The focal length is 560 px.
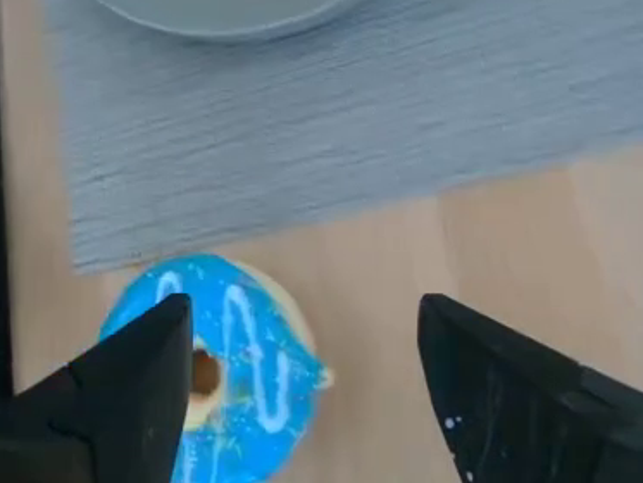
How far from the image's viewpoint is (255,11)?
0.23 m

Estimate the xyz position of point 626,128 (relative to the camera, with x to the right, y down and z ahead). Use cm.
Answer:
(10.7, -4.0, 20.7)

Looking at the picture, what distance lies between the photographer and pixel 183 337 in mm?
87

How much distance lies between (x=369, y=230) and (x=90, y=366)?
156mm

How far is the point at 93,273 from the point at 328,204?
0.346ft

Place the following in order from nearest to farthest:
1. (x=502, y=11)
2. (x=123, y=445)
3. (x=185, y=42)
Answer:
(x=123, y=445) → (x=502, y=11) → (x=185, y=42)

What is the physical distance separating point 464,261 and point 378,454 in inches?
2.97

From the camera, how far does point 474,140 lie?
21.5 cm

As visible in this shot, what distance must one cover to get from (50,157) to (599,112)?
0.749 feet

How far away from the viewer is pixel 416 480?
19.9cm

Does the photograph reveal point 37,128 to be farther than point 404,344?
Yes

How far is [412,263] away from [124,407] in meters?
0.16

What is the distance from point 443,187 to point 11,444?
19.1 centimetres

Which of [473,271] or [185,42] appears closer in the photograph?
[473,271]

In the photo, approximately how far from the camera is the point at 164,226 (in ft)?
0.76

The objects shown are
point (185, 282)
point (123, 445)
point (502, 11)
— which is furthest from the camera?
point (502, 11)

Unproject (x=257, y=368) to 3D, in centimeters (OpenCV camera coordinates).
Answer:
(-2.1, 4.1, 18.3)

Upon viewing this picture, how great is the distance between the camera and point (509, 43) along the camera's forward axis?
8.61 inches

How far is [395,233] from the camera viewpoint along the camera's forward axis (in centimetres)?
21.4

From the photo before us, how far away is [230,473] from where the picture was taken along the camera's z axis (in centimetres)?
18.0

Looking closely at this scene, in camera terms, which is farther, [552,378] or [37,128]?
[37,128]

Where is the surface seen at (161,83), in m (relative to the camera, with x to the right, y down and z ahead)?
(-0.072, -0.071, 0.243)

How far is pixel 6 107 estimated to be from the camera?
0.845 feet
